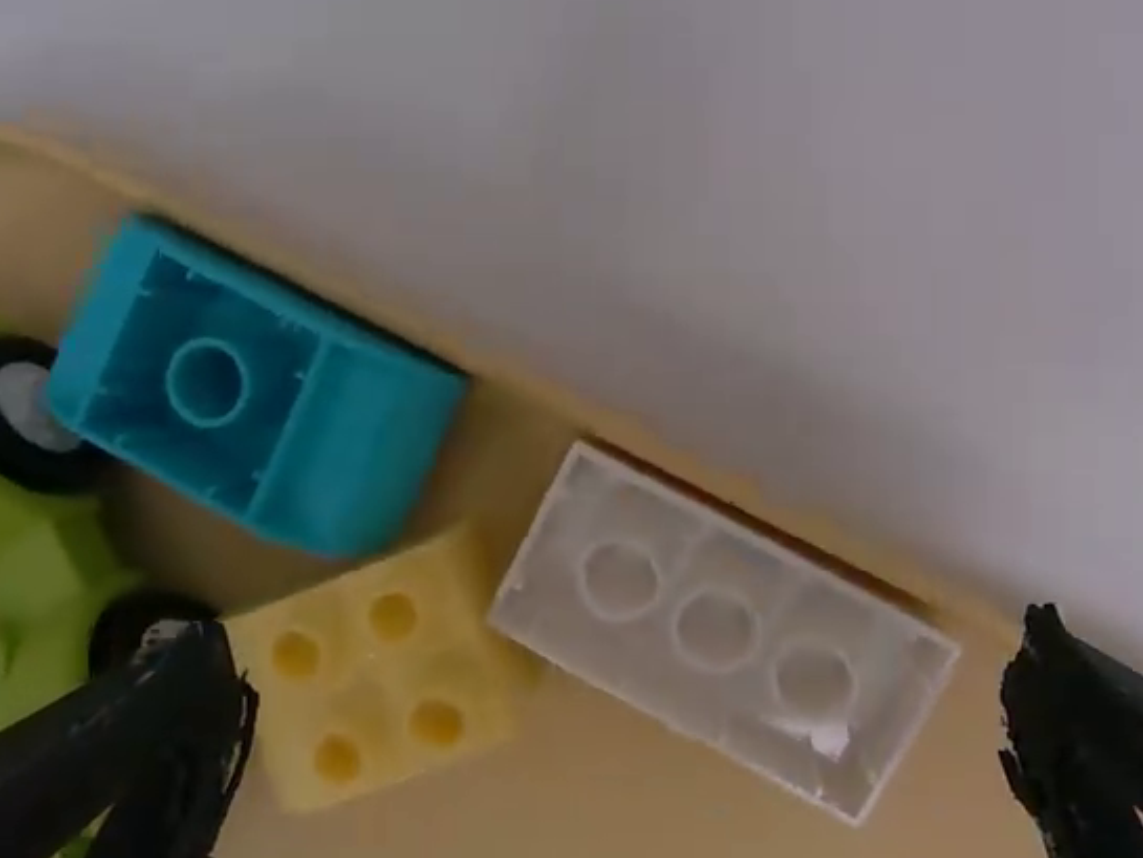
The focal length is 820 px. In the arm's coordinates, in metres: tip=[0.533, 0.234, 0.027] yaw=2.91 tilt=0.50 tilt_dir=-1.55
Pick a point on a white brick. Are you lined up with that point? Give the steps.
White brick: pixel (722, 628)
Going straight down, the gripper lands at: (643, 608)
Error right in the image ≈ 0.012 m
Error up in the image ≈ -0.003 m
Image right, in the arm's axes = (cos(yaw), sin(yaw)) = (cos(2.91), sin(2.91)) = (-0.973, 0.230)
Image up, in the arm's axes = (-sin(yaw), cos(yaw)) = (-0.230, -0.973)
Move = error right × image right + error up × image up = 0.012 × (-0.973, 0.230) + (-0.003) × (-0.230, -0.973) = (-0.011, 0.006) m
New position = tip + move = (0.533, 0.234) + (-0.011, 0.006) = (0.522, 0.240) m
Length of the move = √((-0.011)² + 0.006²) = 0.013 m
Lined up (within 0.02 m)? 0.013 < 0.02, so yes
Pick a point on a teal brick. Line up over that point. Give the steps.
Teal brick: pixel (250, 393)
Going straight down, the gripper lands at: (643, 608)
Error right in the image ≈ -0.056 m
Error up in the image ≈ 0.032 m
Image right, in the arm's axes = (cos(yaw), sin(yaw)) = (cos(2.91), sin(2.91)) = (-0.973, 0.230)
Image up, in the arm's axes = (-sin(yaw), cos(yaw)) = (-0.230, -0.973)
Move = error right × image right + error up × image up = -0.056 × (-0.973, 0.230) + 0.032 × (-0.230, -0.973) = (0.047, -0.044) m
New position = tip + move = (0.533, 0.234) + (0.047, -0.044) = (0.580, 0.190) m
Length of the move = √(0.047² + (-0.044)²) = 0.064 m
Lined up to begin with (within 0.02 m)? 0.064 ≥ 0.02, so no
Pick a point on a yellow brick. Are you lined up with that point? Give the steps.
Yellow brick: pixel (368, 668)
Going straight down, the gripper lands at: (643, 608)
Error right in the image ≈ -0.039 m
Error up in the image ≈ -0.008 m
Image right, in the arm's axes = (cos(yaw), sin(yaw)) = (cos(2.91), sin(2.91)) = (-0.973, 0.230)
Image up, in the arm's axes = (-sin(yaw), cos(yaw)) = (-0.230, -0.973)
Move = error right × image right + error up × image up = -0.039 × (-0.973, 0.230) + (-0.008) × (-0.230, -0.973) = (0.040, -0.001) m
New position = tip + move = (0.533, 0.234) + (0.040, -0.001) = (0.573, 0.233) m
Length of the move = √(0.040² + (-0.001)²) = 0.040 m
Lined up (within 0.02 m)? 0.040 ≥ 0.02, so no
